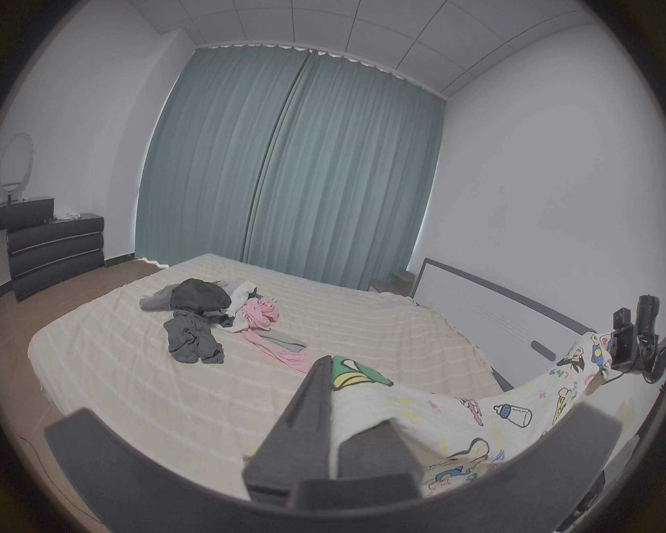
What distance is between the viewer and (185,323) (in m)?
0.46

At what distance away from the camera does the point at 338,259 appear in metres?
1.82

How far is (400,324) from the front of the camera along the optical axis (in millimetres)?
1009

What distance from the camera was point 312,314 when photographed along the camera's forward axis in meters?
0.96

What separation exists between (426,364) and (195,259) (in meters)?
1.65

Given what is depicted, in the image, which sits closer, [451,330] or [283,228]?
[451,330]

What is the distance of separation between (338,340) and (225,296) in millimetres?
523

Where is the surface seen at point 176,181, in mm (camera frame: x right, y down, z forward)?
(-1687, -915, 1452)

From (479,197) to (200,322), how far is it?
5.967ft

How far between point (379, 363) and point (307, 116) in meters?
2.08

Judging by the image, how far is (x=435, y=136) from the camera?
160.6 cm

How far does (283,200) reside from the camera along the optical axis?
5.324 feet

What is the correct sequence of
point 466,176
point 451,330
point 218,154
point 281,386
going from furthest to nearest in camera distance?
1. point 218,154
2. point 466,176
3. point 451,330
4. point 281,386

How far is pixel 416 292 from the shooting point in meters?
1.63

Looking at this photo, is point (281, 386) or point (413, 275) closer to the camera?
point (281, 386)

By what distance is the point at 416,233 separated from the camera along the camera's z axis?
6.091 ft

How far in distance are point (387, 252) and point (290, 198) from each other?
1.15m

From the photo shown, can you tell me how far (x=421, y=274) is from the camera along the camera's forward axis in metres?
1.62

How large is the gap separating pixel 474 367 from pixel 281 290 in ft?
3.83

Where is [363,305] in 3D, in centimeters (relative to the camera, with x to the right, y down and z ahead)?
(22.5, 28.1, 126.4)

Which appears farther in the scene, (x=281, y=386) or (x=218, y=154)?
(x=218, y=154)

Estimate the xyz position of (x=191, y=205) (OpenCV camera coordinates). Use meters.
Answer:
(-1.481, -0.642, 1.543)

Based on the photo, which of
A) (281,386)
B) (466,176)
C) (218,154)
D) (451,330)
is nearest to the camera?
(281,386)
